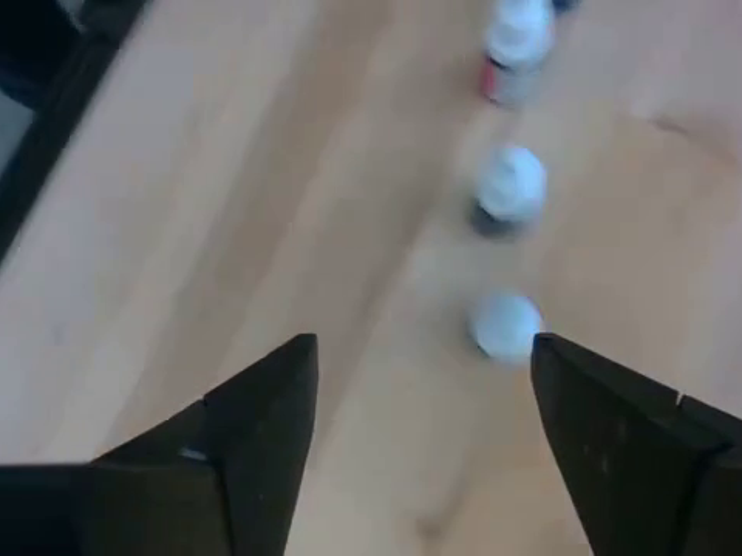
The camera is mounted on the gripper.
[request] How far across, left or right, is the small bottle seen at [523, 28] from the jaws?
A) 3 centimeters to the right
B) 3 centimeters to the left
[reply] A
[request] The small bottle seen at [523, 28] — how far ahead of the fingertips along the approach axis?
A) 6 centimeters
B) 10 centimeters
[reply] A
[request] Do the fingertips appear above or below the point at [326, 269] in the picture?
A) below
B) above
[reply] A
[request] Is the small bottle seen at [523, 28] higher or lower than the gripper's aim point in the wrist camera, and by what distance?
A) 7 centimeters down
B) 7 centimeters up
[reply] B
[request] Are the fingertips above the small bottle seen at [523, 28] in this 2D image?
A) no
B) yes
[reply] A
